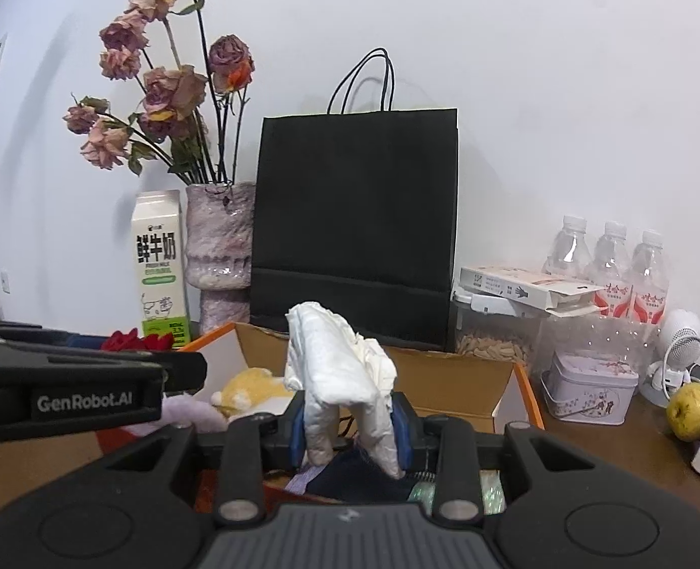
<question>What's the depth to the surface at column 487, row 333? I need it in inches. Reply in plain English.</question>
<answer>The surface at column 487, row 333 lies at roughly 16.3 inches from the camera.</answer>
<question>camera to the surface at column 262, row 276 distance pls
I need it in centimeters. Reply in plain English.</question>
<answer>The estimated depth of the surface at column 262, row 276 from the camera is 48.4 centimeters.</answer>
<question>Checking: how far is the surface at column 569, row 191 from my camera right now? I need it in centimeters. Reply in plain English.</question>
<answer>The depth of the surface at column 569, row 191 is 43.9 centimeters.</answer>
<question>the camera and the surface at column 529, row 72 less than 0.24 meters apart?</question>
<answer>No.</answer>
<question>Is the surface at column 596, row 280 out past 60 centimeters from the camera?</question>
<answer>No.</answer>
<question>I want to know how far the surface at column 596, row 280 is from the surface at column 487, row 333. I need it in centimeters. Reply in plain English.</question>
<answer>The surface at column 487, row 333 lies at a distance from the surface at column 596, row 280 of about 17.2 centimeters.</answer>
